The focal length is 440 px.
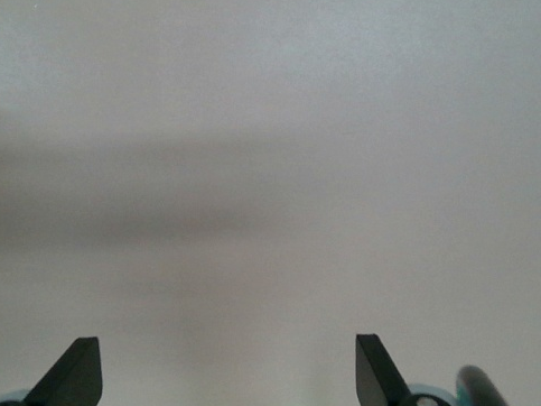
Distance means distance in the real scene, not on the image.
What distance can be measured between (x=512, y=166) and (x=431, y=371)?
323 millimetres

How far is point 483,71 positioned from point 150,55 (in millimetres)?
424

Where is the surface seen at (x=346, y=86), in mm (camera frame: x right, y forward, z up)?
(97, 554, 149)

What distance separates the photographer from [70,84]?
0.563 m

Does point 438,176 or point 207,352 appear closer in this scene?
point 438,176

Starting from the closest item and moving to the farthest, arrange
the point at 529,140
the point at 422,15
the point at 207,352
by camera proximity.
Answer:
1. the point at 422,15
2. the point at 529,140
3. the point at 207,352

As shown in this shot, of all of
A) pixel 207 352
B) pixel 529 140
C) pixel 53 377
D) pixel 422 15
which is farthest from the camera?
pixel 207 352

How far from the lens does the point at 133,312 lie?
0.654m

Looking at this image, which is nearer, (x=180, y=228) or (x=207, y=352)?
(x=180, y=228)

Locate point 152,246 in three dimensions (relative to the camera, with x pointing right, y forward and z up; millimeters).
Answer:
(-170, 624, -62)

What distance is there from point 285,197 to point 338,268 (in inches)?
5.07

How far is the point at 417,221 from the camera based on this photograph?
0.601m

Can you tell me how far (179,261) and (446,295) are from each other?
38.5 centimetres

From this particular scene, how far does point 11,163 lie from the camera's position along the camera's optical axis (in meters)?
0.595

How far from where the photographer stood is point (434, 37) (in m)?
0.534

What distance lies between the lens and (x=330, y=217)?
60.2 cm

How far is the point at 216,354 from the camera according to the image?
670 millimetres

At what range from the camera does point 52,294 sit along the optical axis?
0.651 m

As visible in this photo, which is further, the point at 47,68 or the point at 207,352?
the point at 207,352

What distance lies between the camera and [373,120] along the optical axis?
0.565m

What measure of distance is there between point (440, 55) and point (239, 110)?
264 millimetres

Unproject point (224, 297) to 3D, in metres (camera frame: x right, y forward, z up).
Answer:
(-0.068, 0.642, -0.139)

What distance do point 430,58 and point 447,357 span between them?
429 mm
